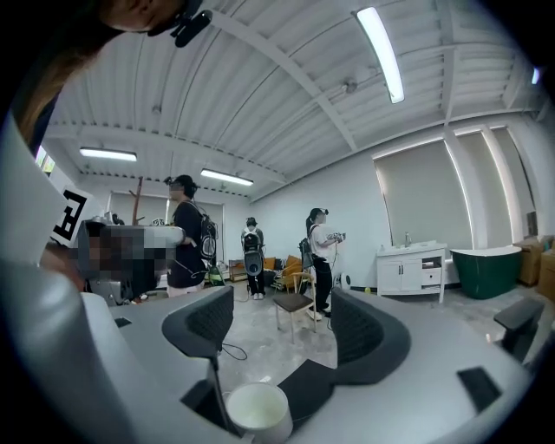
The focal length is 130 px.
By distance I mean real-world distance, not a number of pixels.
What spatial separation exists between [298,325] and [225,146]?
355.6 centimetres

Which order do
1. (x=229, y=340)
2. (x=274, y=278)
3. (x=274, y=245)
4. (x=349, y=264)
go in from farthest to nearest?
(x=274, y=245), (x=274, y=278), (x=349, y=264), (x=229, y=340)

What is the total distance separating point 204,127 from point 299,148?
204.2 cm

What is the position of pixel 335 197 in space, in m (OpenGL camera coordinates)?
(1.367, 0.600, -3.038)

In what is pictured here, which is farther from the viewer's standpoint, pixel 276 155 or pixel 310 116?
pixel 276 155

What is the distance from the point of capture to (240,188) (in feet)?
15.44

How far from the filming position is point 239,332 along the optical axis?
153.5 cm

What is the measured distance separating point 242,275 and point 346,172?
5.03m

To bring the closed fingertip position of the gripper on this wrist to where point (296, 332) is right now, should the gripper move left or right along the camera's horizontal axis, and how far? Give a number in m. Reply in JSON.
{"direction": "right", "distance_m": 0.232}

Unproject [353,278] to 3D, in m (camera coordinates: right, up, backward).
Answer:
(1.659, -1.280, -2.578)

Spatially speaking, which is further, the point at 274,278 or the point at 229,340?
the point at 274,278

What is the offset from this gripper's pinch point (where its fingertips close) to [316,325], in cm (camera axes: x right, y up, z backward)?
(50.4, -135.3, -136.1)

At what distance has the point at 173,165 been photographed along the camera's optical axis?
2694 mm

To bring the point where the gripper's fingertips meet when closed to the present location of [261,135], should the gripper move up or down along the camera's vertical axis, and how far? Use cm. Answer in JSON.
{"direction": "up", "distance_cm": 176.4}

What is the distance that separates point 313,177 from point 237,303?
146.93 inches

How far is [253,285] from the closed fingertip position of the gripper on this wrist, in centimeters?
316.2

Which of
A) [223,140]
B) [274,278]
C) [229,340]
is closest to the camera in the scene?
[229,340]

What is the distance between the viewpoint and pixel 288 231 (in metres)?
4.07

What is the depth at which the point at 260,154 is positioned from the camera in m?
2.90

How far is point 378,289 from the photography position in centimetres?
172.1

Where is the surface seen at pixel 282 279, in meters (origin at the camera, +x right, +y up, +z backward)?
(0.072, -1.420, -3.055)

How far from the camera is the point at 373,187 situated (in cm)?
242.0

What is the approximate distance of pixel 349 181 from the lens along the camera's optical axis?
9.121ft

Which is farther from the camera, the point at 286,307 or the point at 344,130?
the point at 344,130

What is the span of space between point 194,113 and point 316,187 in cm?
314.3

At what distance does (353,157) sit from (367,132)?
670 millimetres

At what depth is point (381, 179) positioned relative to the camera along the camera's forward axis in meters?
2.31
